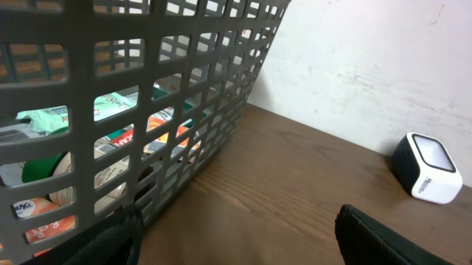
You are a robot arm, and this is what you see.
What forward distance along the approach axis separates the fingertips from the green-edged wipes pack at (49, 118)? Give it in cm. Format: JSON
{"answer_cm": 19.5}
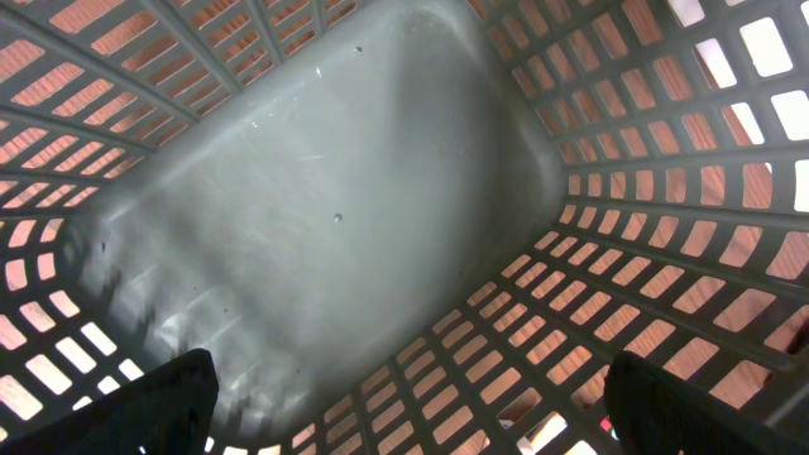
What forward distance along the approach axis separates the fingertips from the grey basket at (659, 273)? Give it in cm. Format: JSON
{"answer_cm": 14.0}
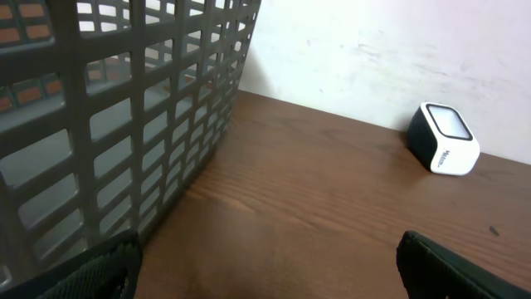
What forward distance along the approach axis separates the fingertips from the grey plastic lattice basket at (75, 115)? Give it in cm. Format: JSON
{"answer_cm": 3.1}
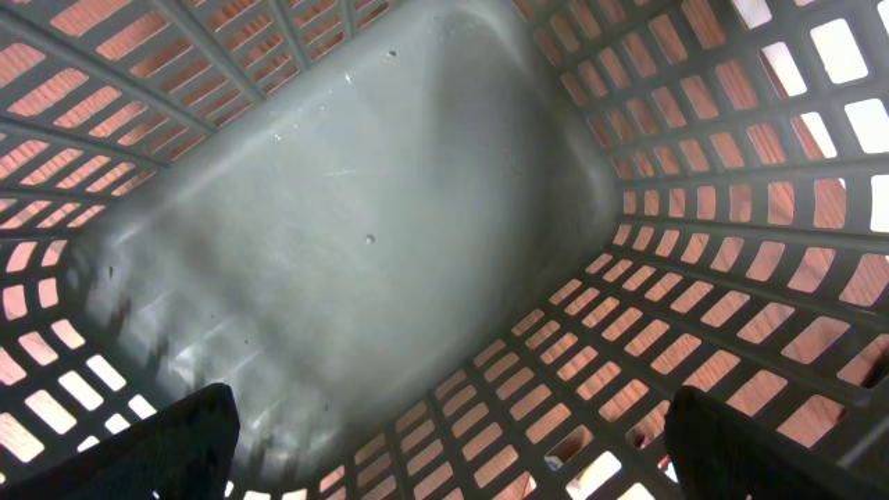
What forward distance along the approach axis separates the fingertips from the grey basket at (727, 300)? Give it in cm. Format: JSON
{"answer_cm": 12.1}
